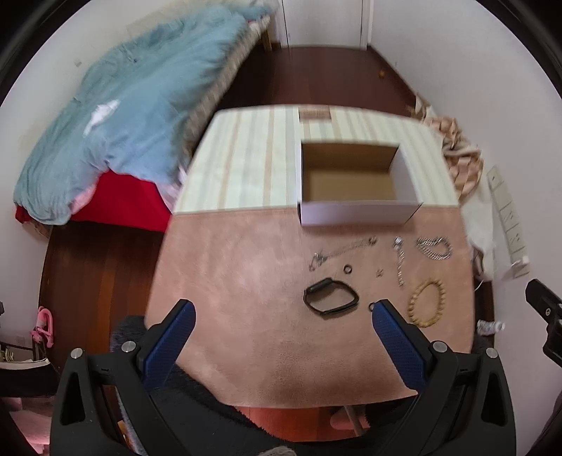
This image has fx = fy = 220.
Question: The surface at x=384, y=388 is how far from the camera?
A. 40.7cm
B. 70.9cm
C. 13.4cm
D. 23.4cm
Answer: D.

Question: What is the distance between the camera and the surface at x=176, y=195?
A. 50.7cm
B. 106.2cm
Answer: A.

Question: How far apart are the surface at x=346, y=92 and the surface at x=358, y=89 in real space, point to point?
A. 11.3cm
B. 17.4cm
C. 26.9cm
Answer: A.

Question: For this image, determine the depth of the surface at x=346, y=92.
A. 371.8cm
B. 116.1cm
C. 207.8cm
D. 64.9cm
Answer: B.

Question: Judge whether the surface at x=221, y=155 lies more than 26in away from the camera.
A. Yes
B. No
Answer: B.

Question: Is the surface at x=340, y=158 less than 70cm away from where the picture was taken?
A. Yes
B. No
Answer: A.

